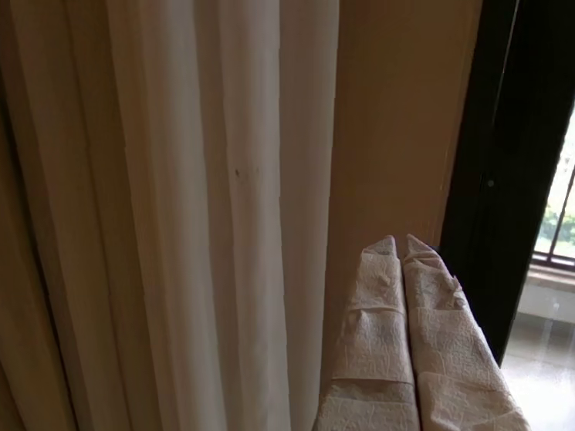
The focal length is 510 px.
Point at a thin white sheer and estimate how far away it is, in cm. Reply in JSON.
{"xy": [223, 62], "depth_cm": 36.8}
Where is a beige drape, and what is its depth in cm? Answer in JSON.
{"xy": [93, 244], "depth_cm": 45.1}
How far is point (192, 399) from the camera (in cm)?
46.5
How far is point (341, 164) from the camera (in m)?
0.509
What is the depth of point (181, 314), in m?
0.423
